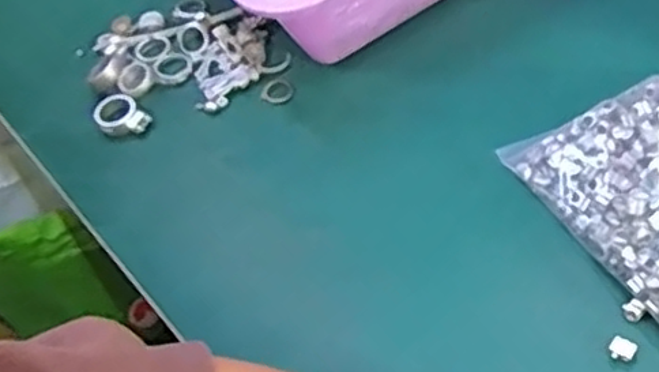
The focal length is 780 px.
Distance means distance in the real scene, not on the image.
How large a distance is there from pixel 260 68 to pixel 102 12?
137mm

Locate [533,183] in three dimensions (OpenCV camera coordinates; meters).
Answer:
(0.111, -0.002, 0.417)

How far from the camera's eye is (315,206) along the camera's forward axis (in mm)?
458

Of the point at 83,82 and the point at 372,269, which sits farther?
the point at 83,82

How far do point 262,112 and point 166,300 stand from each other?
13.3 centimetres

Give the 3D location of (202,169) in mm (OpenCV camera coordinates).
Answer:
(-73, -9, 491)

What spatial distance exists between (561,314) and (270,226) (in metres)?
0.173

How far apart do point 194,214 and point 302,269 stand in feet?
0.248

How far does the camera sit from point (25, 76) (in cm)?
57.2

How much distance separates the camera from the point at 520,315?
38.7 cm

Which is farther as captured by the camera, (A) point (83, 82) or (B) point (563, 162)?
(A) point (83, 82)

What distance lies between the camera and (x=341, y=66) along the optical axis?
517 mm

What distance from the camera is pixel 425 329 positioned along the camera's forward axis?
40.2cm

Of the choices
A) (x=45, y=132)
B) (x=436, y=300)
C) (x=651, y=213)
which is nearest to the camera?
(x=651, y=213)

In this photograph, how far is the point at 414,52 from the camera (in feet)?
1.652

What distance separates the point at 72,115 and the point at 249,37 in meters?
0.119

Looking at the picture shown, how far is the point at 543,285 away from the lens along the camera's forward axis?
39.0 cm

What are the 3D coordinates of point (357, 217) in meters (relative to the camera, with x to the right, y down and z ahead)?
(0.017, 0.018, 0.446)

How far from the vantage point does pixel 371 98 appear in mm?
494

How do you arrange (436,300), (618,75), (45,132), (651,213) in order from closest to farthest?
(651,213), (436,300), (618,75), (45,132)

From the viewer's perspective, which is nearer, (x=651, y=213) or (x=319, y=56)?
(x=651, y=213)

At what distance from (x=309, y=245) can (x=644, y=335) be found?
189 mm

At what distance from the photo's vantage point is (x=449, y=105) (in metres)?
0.470
